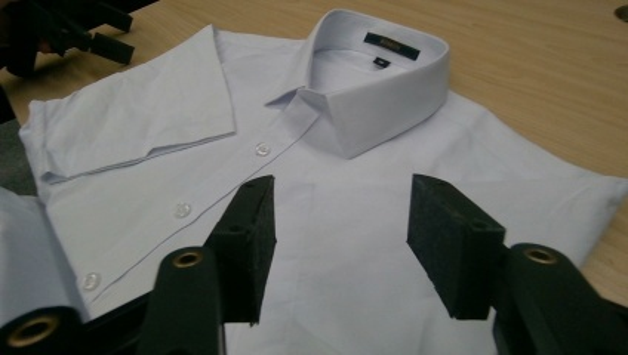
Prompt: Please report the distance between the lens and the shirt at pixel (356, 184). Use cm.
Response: The shirt at pixel (356, 184) sits 22.4 cm from the camera.

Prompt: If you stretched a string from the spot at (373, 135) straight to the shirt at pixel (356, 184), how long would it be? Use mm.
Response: The vector from the spot at (373, 135) to the shirt at pixel (356, 184) has a length of 42 mm.

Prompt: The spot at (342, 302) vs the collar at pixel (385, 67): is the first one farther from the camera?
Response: No.

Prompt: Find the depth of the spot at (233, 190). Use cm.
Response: The spot at (233, 190) is at a depth of 23.3 cm.

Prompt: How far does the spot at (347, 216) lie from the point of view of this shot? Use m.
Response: The spot at (347, 216) sits 0.210 m from the camera.

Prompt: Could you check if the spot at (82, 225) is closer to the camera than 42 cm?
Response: Yes.

